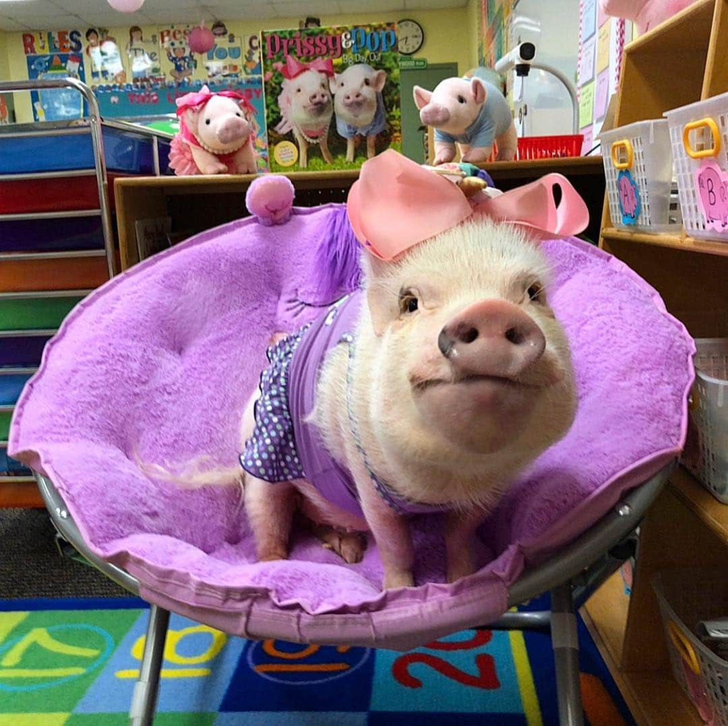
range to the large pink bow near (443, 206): 3.3 ft
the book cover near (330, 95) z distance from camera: 5.9 ft
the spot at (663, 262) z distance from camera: 4.4 ft
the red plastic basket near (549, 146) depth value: 5.8 ft
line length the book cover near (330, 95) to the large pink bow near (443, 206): 2.8 ft
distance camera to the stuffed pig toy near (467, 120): 5.3 ft
